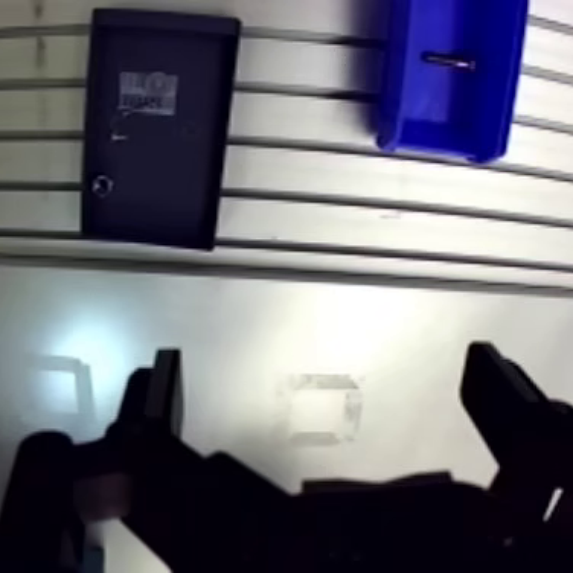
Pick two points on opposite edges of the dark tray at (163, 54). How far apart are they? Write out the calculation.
True size ≈ 12.7 cm
Opposite edges: (85, 122), (226, 134)
Size in the image = √((226 - 85)² + (134 - 122)²) = 142 px
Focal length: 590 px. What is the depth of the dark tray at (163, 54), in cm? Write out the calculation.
Depth = focal length · true size / size in the image = 590 · 12.7 / 142 = 52.8 cm
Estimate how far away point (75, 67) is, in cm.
49.1
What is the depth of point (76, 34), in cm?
48.0
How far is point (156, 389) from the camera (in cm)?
14.1
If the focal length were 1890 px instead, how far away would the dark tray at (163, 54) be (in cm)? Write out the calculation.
Depth = focal length · true size / size in the image = 1890 · 12.7 / 142 = 169.0 cm
